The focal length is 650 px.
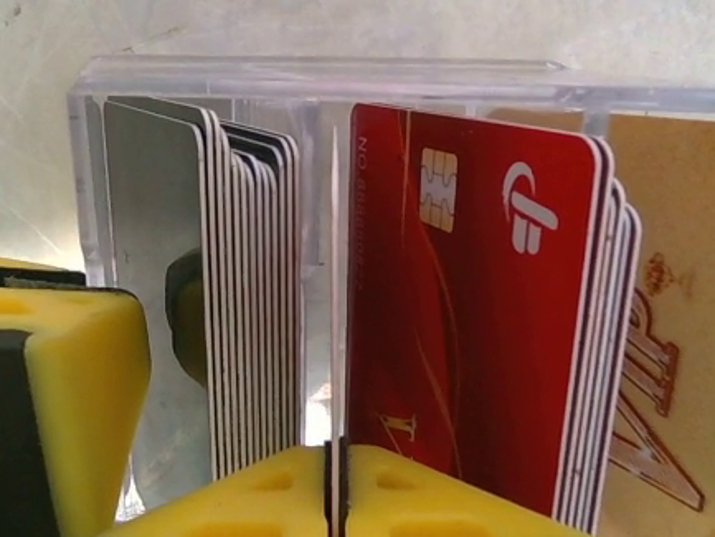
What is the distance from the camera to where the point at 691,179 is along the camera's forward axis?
0.079m

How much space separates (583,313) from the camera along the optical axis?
0.070m

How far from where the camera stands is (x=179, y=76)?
126 millimetres

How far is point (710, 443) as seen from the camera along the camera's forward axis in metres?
0.083

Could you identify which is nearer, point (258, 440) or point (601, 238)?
point (601, 238)

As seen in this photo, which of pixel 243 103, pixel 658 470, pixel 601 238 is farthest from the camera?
pixel 243 103

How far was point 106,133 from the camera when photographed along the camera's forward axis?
12.3 centimetres

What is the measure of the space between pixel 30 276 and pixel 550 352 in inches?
3.13

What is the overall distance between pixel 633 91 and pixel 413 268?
0.069 metres

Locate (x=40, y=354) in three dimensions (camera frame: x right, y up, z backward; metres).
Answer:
(-0.033, -0.009, -0.066)

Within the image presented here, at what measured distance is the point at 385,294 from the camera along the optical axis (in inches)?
3.76

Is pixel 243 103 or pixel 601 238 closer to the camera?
pixel 601 238

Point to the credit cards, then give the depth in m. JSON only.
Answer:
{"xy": [466, 318], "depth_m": 0.083}

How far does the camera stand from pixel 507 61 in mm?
126

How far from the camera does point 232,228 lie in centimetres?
8.0

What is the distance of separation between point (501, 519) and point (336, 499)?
0.060ft

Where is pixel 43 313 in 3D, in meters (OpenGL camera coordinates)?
(-0.038, -0.005, -0.077)

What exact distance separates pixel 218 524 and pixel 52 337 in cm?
2.7
